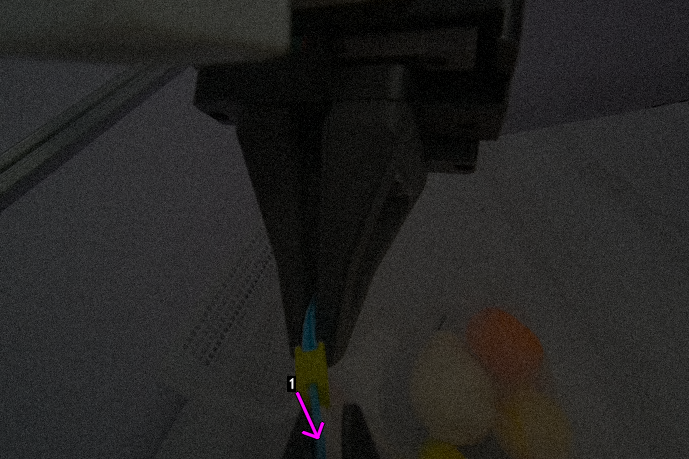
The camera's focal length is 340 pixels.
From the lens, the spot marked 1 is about 83 millimeters away.
